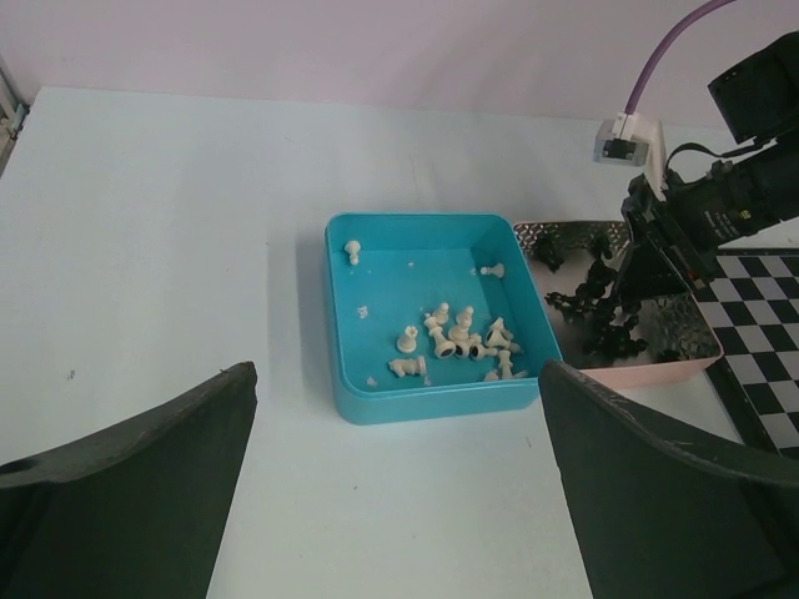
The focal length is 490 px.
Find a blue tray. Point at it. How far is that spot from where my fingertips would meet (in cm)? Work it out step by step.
Where the fingertips would meet: pixel (397, 361), depth ≈ 14.9 cm
Blue tray: pixel (420, 262), depth ≈ 50.9 cm
Ahead = object depth - fingertip depth = 50.9 - 14.9 = 36.0 cm
Right of the fingertips ≈ 1.9 cm
Down from the fingertips ≈ -6.0 cm
Straight-line distance = √(ahead² + right² + down²) = √(36.0² + 1.9² + (-6.0)²) = 36.5 cm
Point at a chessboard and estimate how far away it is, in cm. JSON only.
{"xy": [750, 306], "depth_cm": 53.6}
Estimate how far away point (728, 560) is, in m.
0.065
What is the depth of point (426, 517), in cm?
37.0
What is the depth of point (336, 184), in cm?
55.6
